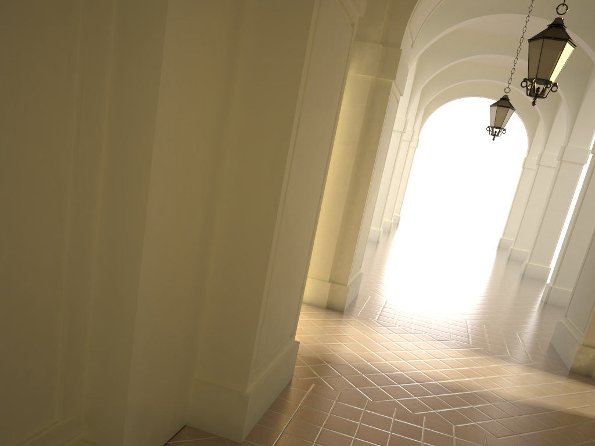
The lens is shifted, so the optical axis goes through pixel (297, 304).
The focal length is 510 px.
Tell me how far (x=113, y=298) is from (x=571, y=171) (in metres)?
15.5

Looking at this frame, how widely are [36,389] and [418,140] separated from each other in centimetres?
2280

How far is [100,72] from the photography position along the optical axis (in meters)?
2.65

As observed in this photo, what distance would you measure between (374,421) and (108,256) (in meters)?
3.04

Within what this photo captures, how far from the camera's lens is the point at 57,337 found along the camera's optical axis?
2.92m

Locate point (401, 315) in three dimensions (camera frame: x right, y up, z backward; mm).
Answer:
(1795, -199, -8809)

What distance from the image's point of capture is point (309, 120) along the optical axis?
386 centimetres

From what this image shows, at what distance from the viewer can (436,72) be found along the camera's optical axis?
1549 centimetres

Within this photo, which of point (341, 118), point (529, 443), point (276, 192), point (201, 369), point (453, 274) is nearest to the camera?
point (276, 192)

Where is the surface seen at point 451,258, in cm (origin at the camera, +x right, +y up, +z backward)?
(506, 152, -1676)

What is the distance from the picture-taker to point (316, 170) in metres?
4.45

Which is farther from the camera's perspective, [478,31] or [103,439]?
[478,31]

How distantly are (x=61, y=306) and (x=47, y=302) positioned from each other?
0.12 m

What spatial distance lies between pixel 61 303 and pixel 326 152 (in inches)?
108

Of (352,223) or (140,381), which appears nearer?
(140,381)

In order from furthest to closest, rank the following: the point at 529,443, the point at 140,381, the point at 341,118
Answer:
1. the point at 341,118
2. the point at 529,443
3. the point at 140,381

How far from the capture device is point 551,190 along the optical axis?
50.1 feet

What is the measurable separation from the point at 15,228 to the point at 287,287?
2448 millimetres

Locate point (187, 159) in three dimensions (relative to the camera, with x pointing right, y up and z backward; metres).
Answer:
(-0.68, 0.90, -3.15)

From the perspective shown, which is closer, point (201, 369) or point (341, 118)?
point (201, 369)

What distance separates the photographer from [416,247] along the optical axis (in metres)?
17.8

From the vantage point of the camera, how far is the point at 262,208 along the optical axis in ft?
12.1

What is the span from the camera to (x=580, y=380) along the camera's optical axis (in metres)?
7.30
